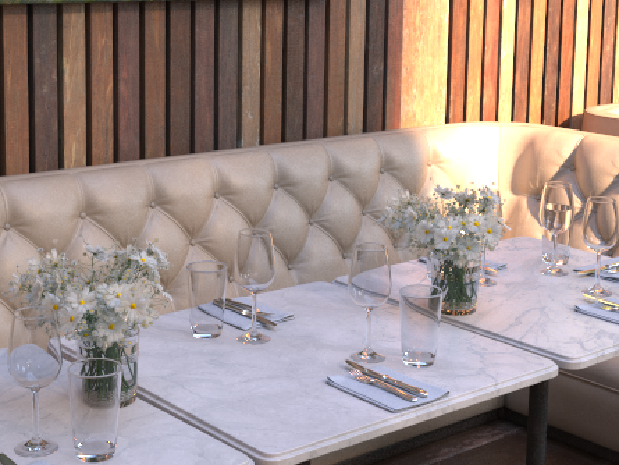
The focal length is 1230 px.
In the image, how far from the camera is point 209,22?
3.98m

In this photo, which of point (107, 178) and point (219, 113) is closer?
point (107, 178)

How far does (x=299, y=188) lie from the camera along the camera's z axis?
4.07 meters

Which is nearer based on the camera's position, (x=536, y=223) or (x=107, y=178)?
(x=107, y=178)

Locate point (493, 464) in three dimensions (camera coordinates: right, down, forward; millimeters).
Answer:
(551, 690, 3771)

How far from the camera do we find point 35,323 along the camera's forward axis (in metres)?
2.09

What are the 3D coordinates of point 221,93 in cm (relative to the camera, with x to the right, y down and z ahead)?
(-29, -46, 407)

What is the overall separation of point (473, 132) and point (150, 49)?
4.56 ft

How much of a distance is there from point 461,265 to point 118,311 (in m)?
0.98

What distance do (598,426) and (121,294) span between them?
2.00 meters

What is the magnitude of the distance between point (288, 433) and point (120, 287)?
40 centimetres

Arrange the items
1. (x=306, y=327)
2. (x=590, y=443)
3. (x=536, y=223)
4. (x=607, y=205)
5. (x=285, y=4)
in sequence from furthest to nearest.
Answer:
(x=536, y=223) > (x=285, y=4) > (x=590, y=443) > (x=607, y=205) > (x=306, y=327)

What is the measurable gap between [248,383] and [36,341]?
1.77 ft

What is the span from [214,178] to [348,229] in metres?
0.54

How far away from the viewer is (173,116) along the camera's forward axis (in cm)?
397

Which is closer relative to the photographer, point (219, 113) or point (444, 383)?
point (444, 383)

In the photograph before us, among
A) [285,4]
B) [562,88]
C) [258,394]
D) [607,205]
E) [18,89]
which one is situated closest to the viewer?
[258,394]

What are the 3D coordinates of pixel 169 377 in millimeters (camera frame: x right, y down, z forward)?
(-283, 290, 2521)

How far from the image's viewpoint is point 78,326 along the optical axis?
2.17 meters

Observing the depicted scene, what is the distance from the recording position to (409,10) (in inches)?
180

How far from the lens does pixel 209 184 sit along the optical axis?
3853 mm

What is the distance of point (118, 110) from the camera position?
3.83 meters

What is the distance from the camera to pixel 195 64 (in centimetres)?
398
